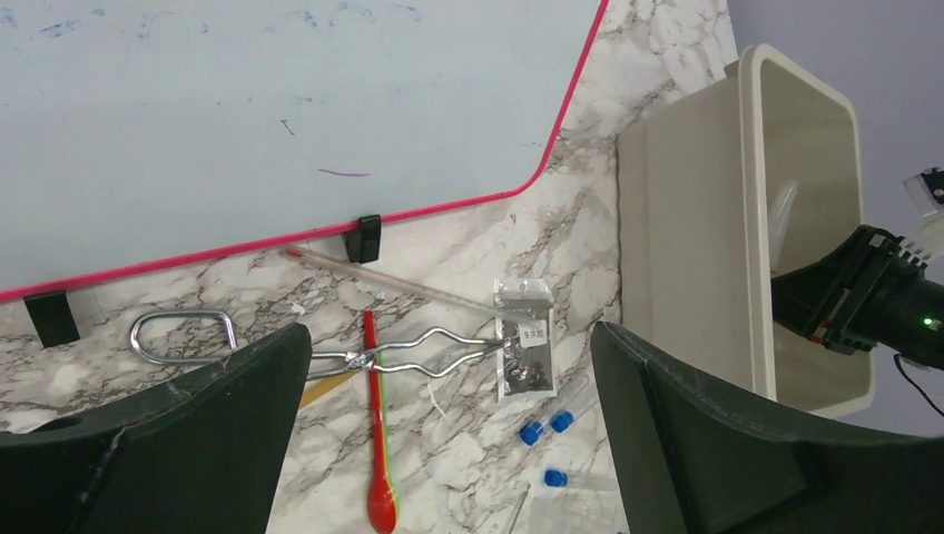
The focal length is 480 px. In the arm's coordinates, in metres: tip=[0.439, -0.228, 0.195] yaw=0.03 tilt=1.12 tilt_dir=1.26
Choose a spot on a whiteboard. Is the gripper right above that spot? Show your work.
Whiteboard: at (220, 125)
Spot straight below the gripper: (297, 337)
Offset right in the image ≈ -0.058 m
Offset up in the image ≈ 0.088 m
Image right, in the arm's axes = (cos(yaw), sin(yaw)) = (cos(0.03), sin(0.03)) = (1.000, 0.030)
Image up, in the arm's axes = (-sin(yaw), cos(yaw)) = (-0.030, 1.000)
Move = offset right * image right + offset up * image up = -0.058 * (1.000, 0.030) + 0.088 * (-0.030, 1.000) = (-0.061, 0.086) m
New position = tip + move = (0.439, -0.228) + (-0.061, 0.086) = (0.378, -0.142) m
Distance to move = sqrt((-0.061)^2 + 0.086^2) = 0.105 m
Lined up (within 0.02 m)? 0.105 >= 0.02, so no
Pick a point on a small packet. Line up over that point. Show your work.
Small packet: at (522, 295)
Spot straight below the gripper: (297, 337)
Offset right in the image ≈ 0.176 m
Offset up in the image ≈ 0.035 m
Image right, in the arm's axes = (cos(yaw), sin(yaw)) = (cos(0.03), sin(0.03)) = (1.000, 0.030)
Image up, in the arm's axes = (-sin(yaw), cos(yaw)) = (-0.030, 1.000)
Move = offset right * image right + offset up * image up = 0.176 * (1.000, 0.030) + 0.035 * (-0.030, 1.000) = (0.175, 0.040) m
New position = tip + move = (0.439, -0.228) + (0.175, 0.040) = (0.614, -0.188) m
Distance to move = sqrt(0.175^2 + 0.040^2) = 0.180 m
Already lined up (within 0.02 m)? 0.180 >= 0.02, so no
